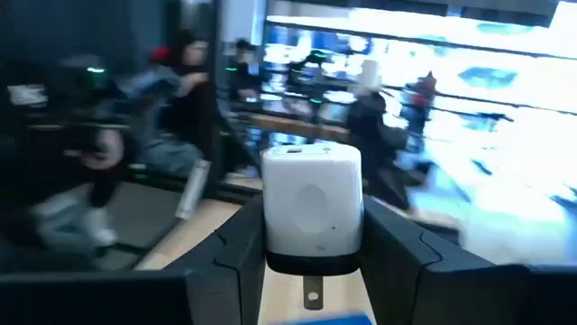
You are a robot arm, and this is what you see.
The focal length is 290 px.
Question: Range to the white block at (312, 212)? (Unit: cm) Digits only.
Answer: 8.6

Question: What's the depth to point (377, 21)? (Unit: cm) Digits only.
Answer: 368.6

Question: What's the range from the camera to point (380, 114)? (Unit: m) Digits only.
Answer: 0.542

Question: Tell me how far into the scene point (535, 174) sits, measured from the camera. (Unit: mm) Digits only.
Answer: 3473

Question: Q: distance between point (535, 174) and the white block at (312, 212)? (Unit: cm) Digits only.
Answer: 451.1

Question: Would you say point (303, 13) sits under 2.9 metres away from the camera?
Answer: No

